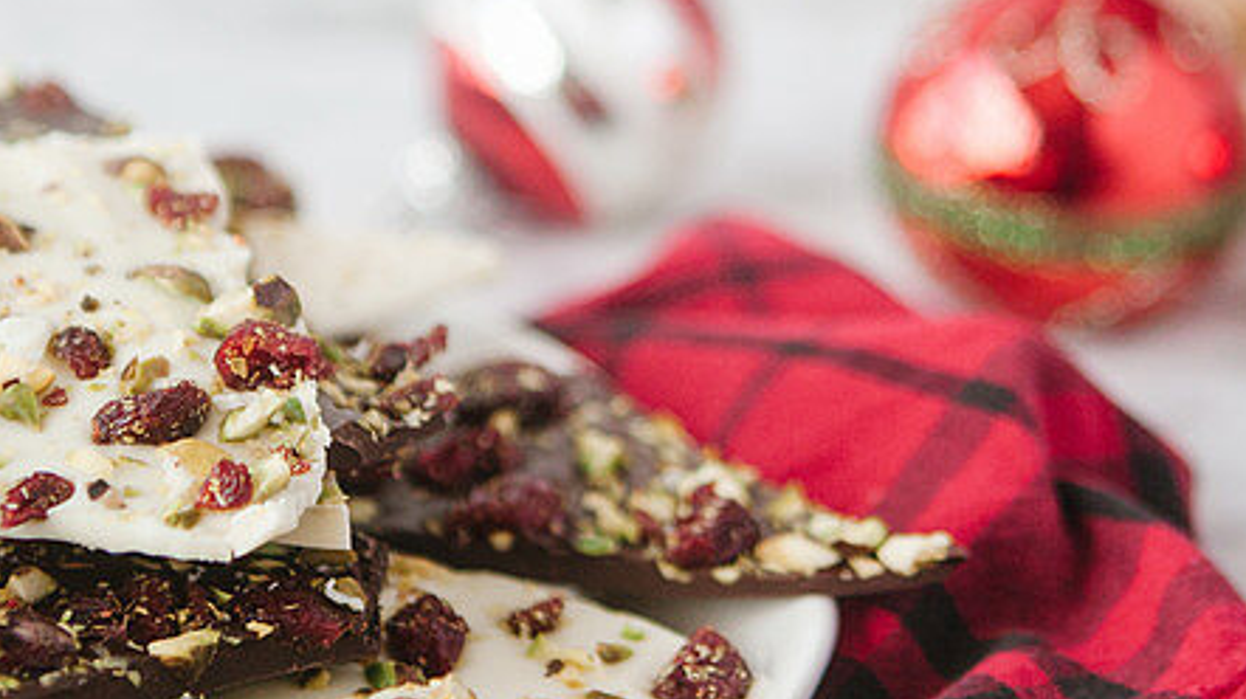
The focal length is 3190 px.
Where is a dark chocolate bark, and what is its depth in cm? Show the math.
Location: (615, 500)
Opposite edges: (381, 452), (951, 567)
Apparent size = sqrt((951 - 381)^2 + (567 - 452)^2) = 581 px
Actual size ≈ 7.7 cm
Depth = focal length * actual size / apparent size = 3190 * 7.7 / 581 = 42.3 cm
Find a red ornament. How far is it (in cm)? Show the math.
Location: (1066, 150)
Opposite edges: (897, 74), (1238, 221)
Apparent size = sqrt((1238 - 897)^2 + (221 - 74)^2) = 371 px
Actual size ≈ 6.2 cm
Depth = focal length * actual size / apparent size = 3190 * 6.2 / 371 = 53.3 cm
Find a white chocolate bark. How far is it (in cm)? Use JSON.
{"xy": [500, 672], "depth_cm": 39.3}
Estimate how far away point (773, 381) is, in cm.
47.1
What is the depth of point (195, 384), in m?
0.394
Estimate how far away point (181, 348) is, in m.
0.402
